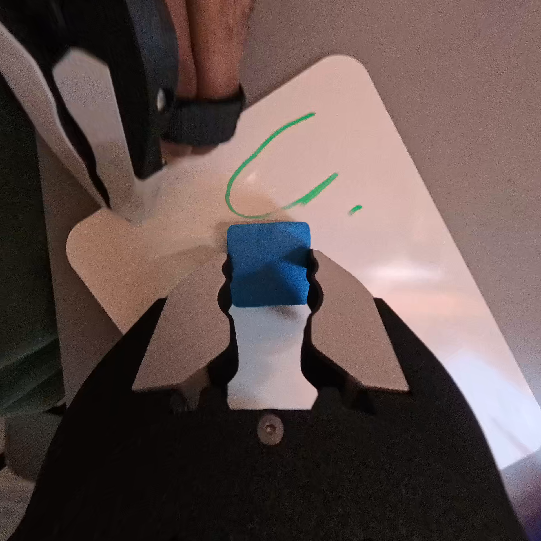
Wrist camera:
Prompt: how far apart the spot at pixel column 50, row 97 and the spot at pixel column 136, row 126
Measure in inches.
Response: 1.6 in.

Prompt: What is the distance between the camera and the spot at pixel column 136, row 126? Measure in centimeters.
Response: 7.9 cm.

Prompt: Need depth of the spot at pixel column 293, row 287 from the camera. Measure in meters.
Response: 0.135 m.

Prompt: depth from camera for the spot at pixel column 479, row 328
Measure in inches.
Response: 6.4 in.

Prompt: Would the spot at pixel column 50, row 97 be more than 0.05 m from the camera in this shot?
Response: Yes.

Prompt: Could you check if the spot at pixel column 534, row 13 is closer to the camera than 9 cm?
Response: No.

